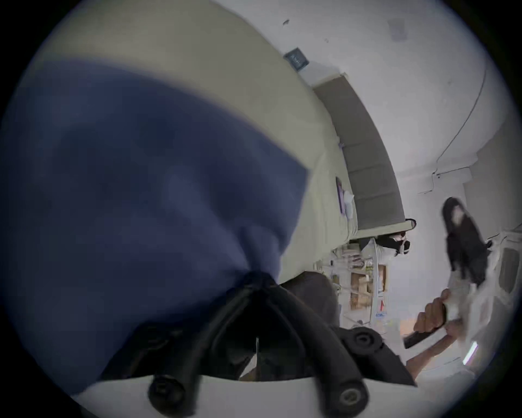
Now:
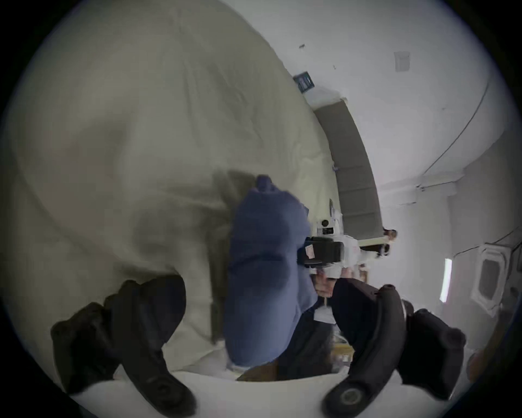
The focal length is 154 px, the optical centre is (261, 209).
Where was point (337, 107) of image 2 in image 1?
[338, 83]
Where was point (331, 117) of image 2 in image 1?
[332, 94]
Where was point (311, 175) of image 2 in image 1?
[301, 134]
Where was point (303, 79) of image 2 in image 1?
[295, 55]
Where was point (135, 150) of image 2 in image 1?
out of view
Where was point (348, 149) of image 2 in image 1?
[354, 123]
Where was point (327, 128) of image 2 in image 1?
[328, 105]
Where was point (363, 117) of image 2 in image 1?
[368, 96]
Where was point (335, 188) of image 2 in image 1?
[344, 167]
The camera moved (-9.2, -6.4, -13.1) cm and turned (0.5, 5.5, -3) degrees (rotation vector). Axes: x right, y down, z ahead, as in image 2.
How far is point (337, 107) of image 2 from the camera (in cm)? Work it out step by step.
Match in image 1: (338, 83)
Lens distortion: too large to triangulate
Depth: about 99.6 cm
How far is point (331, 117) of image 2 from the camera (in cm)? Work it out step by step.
Match in image 1: (332, 94)
Lens distortion: too large to triangulate
Depth: about 101.3 cm
